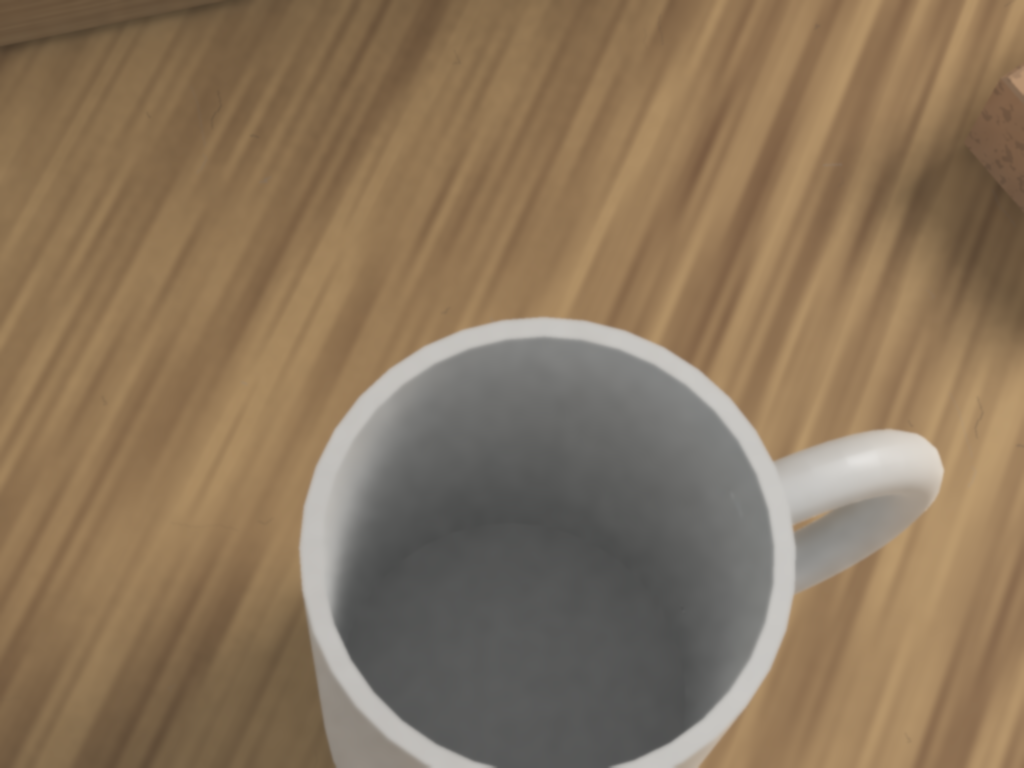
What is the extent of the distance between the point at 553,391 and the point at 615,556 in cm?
7.3

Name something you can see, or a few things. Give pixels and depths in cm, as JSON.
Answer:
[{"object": "mug", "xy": [569, 552], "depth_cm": 38.5}]

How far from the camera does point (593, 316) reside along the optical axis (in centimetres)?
40.6

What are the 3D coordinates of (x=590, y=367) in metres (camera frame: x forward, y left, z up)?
(0.307, -0.012, 0.002)

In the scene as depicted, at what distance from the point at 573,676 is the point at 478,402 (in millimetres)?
78

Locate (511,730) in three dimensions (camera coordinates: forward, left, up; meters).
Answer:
(0.372, 0.000, -0.062)

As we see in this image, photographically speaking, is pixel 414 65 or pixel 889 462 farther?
pixel 414 65

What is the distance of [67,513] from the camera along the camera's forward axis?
38.6 centimetres

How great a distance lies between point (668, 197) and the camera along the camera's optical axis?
1.364 ft

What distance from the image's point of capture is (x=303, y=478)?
391 mm

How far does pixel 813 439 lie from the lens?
39.9cm

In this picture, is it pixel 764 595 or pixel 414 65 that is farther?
pixel 414 65

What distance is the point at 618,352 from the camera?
299 millimetres

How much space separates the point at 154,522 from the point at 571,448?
0.295 feet

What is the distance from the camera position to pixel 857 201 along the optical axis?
418 mm

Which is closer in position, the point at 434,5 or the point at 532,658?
the point at 532,658

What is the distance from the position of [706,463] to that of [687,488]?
0.052 feet

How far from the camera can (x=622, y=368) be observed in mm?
304
